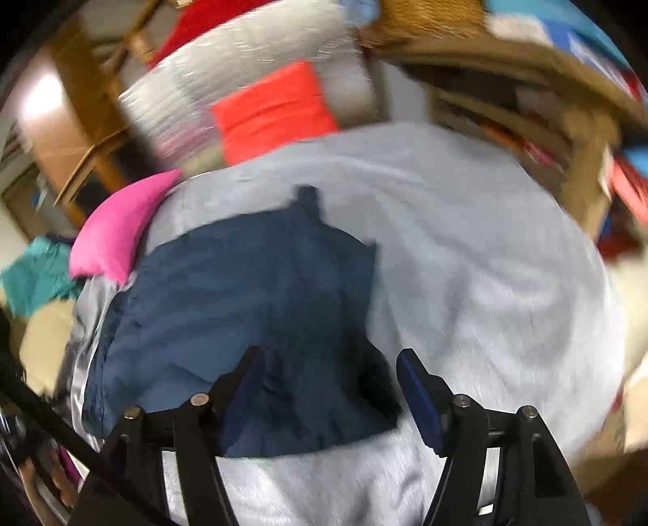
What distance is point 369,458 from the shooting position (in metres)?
0.171

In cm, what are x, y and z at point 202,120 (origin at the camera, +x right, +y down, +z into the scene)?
(-51.0, -66.3, 75.3)

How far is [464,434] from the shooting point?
0.055m

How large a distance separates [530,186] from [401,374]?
43.0 centimetres

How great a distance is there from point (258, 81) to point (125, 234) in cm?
68.8

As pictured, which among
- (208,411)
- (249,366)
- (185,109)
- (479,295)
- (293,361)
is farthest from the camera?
(185,109)

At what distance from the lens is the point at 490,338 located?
188 mm

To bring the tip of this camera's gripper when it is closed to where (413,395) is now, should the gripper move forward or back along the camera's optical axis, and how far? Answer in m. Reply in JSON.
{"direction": "back", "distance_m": 0.042}

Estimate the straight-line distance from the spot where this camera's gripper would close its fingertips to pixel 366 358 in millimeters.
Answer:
79

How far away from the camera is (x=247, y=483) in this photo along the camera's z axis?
0.602 ft

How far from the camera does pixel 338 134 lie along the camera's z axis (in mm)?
631

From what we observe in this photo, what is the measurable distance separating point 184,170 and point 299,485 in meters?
1.198

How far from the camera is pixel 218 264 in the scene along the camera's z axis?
0.940 ft

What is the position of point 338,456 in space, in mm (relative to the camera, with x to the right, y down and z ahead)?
(9, 151, 180)

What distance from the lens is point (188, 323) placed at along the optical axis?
0.240m

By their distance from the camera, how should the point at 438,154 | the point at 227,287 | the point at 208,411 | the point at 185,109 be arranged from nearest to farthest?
the point at 208,411
the point at 227,287
the point at 438,154
the point at 185,109

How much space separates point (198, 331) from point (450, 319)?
0.822ft

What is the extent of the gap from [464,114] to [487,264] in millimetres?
874

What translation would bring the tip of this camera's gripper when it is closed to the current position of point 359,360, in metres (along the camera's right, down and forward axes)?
(0.023, 0.025, 0.062)

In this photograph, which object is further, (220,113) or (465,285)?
(220,113)

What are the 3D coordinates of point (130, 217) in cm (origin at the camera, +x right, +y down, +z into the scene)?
(-53.3, -18.0, 49.6)

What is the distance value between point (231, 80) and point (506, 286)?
103.7 centimetres

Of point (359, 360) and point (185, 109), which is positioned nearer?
point (359, 360)

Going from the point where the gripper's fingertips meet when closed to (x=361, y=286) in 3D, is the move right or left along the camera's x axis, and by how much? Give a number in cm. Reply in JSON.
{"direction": "right", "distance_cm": 3.0}

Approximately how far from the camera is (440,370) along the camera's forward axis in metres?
0.191

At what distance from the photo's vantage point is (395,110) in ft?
2.667
